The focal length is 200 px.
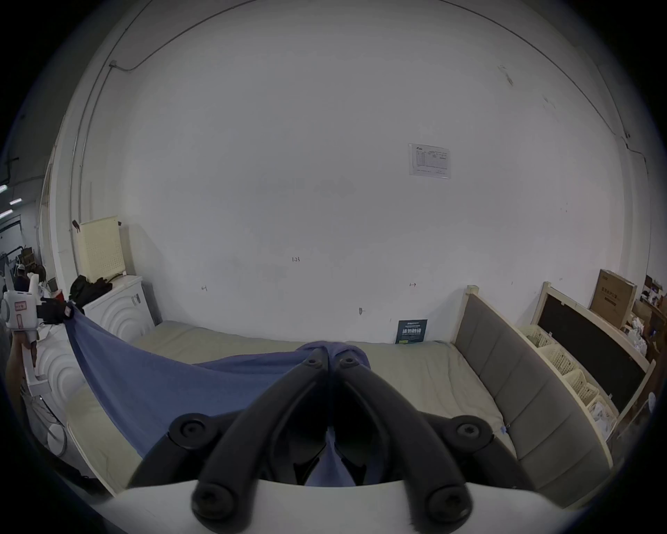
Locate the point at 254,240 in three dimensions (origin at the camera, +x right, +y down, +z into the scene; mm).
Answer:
(-411, -142, 969)

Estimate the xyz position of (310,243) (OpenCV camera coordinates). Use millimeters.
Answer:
(-113, -116, 954)

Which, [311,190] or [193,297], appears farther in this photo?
[193,297]

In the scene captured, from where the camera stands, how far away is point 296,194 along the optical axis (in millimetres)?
894

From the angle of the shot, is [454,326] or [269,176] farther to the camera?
[454,326]

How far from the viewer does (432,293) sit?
0.977 meters

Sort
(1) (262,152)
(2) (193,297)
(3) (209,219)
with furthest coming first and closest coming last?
1. (2) (193,297)
2. (3) (209,219)
3. (1) (262,152)

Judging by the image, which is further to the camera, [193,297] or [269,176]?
[193,297]

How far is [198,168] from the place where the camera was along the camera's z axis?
2.879 feet

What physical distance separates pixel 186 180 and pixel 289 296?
957 millimetres

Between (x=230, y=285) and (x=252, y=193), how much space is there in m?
0.541

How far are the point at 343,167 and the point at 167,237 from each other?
1.207m

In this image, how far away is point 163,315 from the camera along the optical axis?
1195 millimetres

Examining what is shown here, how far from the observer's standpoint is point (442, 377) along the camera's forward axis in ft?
2.344

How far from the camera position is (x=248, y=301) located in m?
1.068

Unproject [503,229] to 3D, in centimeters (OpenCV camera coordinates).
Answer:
(96.8, -21.7, 84.2)

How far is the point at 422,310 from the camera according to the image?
1.006 metres

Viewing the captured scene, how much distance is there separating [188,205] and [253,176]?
48.1cm

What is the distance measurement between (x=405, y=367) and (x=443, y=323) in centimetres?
39.4

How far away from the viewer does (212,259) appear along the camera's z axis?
101.8cm

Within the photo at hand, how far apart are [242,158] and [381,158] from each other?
2.295 ft

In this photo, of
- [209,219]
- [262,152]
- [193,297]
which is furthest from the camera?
[193,297]

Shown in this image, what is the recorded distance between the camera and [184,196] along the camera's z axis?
929mm
